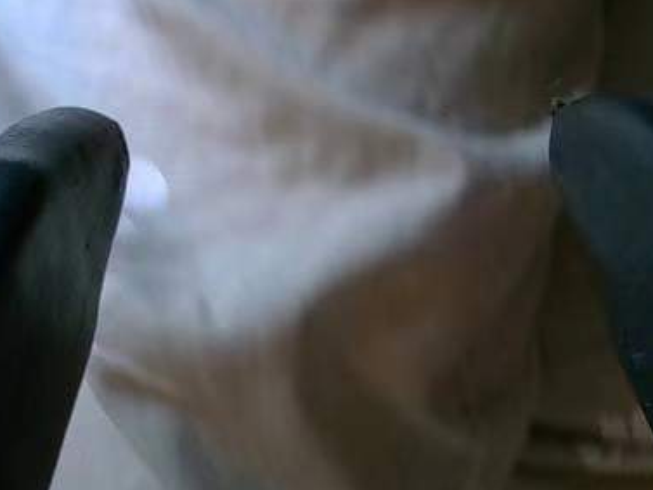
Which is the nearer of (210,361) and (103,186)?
(103,186)

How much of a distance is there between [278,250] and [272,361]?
2.4cm

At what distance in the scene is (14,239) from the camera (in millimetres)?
65

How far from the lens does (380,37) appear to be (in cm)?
16.6

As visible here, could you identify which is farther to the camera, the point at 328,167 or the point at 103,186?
the point at 328,167

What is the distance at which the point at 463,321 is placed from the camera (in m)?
0.165

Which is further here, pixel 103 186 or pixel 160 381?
pixel 160 381

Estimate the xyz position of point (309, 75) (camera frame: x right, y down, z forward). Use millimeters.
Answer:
(-4, -41, 166)

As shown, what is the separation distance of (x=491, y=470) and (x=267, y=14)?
0.460 feet

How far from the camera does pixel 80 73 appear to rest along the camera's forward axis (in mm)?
176

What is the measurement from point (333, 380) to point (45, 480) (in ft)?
0.274

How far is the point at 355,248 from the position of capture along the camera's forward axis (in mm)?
159

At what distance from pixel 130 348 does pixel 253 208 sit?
0.041 meters

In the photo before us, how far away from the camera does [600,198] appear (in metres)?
0.090

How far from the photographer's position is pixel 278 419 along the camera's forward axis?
0.155 m

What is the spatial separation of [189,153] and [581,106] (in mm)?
98

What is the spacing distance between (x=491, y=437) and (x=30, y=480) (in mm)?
149

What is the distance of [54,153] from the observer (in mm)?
79

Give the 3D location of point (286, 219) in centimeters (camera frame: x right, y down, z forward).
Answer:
(-0.9, -0.6, 16.2)

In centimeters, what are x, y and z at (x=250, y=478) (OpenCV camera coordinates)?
(-1.7, 5.1, 15.8)

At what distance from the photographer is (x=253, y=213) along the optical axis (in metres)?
0.162
